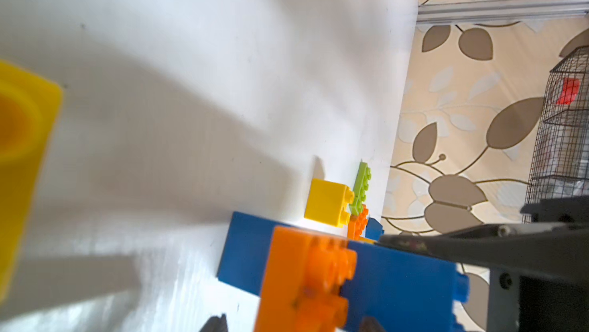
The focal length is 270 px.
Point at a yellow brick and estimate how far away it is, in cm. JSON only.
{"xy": [330, 196], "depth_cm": 21.1}
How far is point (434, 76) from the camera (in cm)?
74.9
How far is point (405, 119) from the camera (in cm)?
77.7
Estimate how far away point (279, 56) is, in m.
0.143
